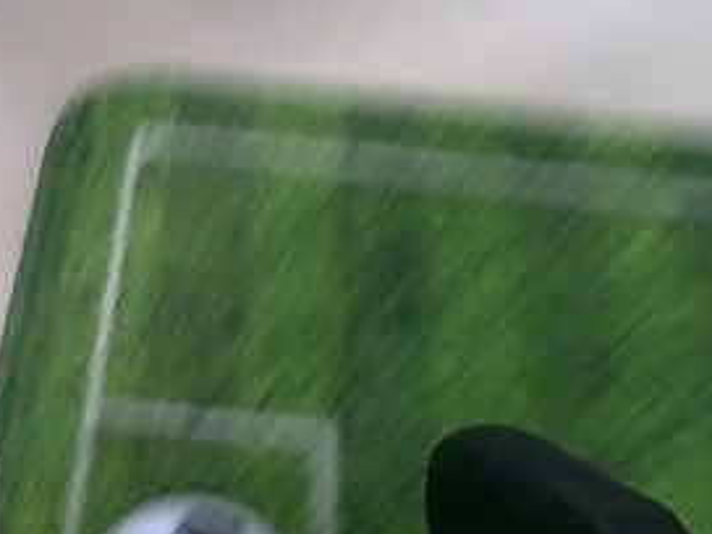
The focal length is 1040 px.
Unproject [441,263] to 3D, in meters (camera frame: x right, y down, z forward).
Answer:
(0.011, 0.000, 0.150)

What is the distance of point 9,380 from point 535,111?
93 mm

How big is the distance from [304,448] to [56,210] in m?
0.050

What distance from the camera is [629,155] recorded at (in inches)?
6.62

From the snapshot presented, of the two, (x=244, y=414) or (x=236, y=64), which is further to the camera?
(x=236, y=64)

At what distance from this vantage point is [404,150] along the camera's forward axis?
0.162 metres

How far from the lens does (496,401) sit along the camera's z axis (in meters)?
0.137

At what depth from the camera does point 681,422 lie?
140 mm

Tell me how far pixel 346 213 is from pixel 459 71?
37 millimetres

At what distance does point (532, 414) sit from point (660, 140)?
0.057 metres

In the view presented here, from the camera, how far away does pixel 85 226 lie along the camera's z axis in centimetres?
14.2

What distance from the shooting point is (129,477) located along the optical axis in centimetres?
12.0

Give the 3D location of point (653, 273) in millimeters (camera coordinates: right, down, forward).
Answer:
(41, 1, 155)

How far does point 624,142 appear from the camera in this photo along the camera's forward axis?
170mm

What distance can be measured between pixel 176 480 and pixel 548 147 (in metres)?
0.080

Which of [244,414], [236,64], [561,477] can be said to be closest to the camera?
[561,477]

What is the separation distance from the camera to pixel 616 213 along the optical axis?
0.160 meters

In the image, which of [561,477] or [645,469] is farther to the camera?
[645,469]

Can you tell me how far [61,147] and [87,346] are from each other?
0.035 m

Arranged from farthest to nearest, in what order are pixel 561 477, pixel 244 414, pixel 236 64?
pixel 236 64 → pixel 244 414 → pixel 561 477

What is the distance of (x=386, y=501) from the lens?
126mm

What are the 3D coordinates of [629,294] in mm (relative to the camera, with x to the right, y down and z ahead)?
(37, 4, 152)
